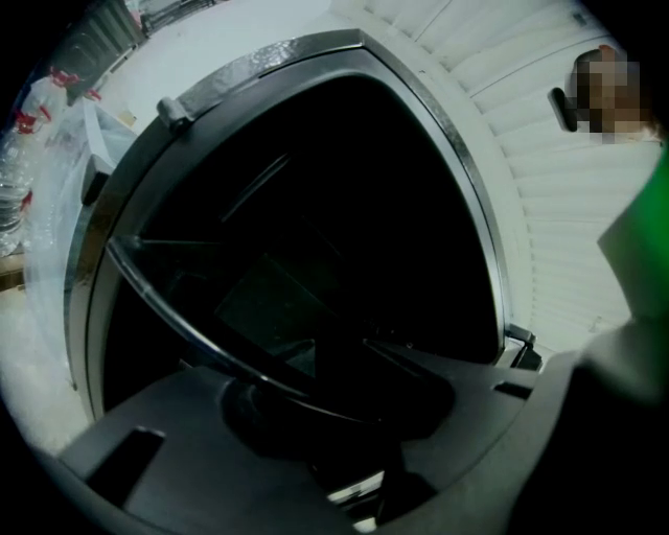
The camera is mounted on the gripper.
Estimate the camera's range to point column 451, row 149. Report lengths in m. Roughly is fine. 0.06 m
